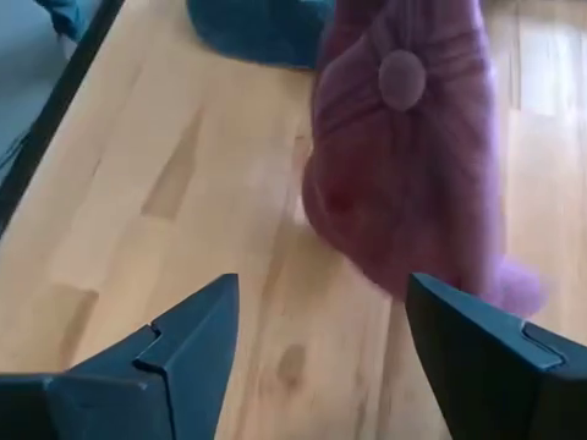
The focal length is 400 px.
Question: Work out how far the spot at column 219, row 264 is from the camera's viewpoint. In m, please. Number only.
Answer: 0.313

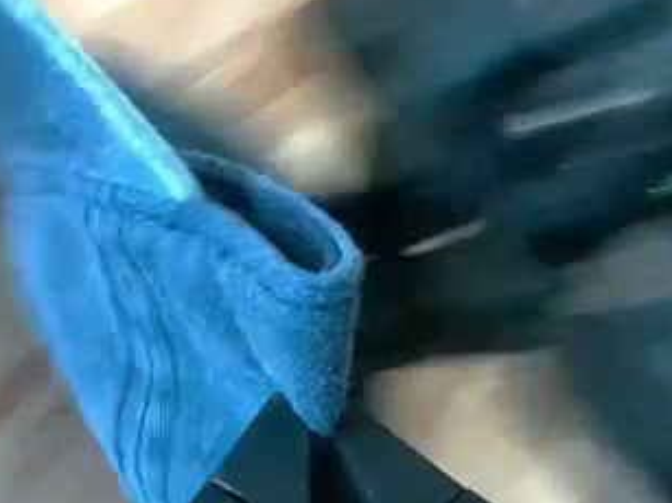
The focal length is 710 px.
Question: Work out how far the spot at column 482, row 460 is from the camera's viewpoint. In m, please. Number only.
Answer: 0.304

